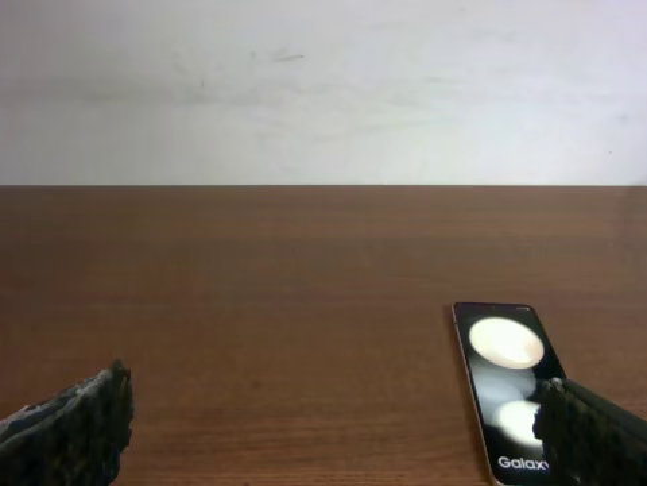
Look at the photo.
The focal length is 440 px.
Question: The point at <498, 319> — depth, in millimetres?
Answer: About 361 mm

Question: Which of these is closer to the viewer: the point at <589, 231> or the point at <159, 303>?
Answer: The point at <159, 303>

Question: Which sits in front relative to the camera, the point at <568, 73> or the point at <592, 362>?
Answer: The point at <592, 362>

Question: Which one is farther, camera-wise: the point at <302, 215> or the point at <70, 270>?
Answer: The point at <302, 215>

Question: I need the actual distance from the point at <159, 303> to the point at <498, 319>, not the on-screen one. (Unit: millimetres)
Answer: About 297 mm

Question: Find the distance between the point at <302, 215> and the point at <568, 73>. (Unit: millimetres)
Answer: About 384 mm

